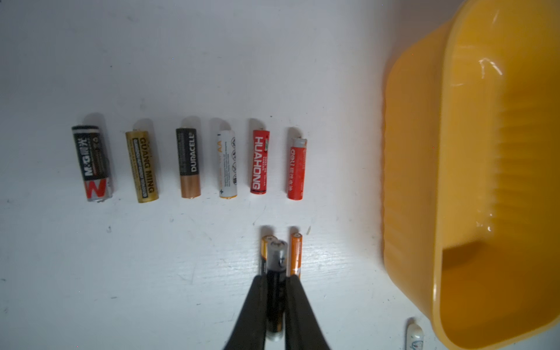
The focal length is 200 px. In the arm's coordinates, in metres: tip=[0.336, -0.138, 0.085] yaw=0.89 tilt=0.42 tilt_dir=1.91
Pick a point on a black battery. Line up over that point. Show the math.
Black battery: pixel (275, 260)
Going straight down, the gripper lands at: (277, 282)
Error right in the image ≈ -0.003 m
Error up in the image ≈ 0.016 m
Image right, in the arm's axes = (cos(yaw), sin(yaw)) = (cos(0.89), sin(0.89)) = (0.629, 0.777)
Image up, in the arm's axes = (-sin(yaw), cos(yaw)) = (-0.777, 0.629)
Move = error right × image right + error up × image up = -0.003 × (0.629, 0.777) + 0.016 × (-0.777, 0.629) = (-0.014, 0.008) m
Goal = tip + move = (0.336, -0.138) + (-0.014, 0.008) = (0.322, -0.130) m
Length of the move = √((-0.014)² + 0.008²) = 0.016 m
Lined up to begin with (within 0.02 m)? 0.016 < 0.02, so yes
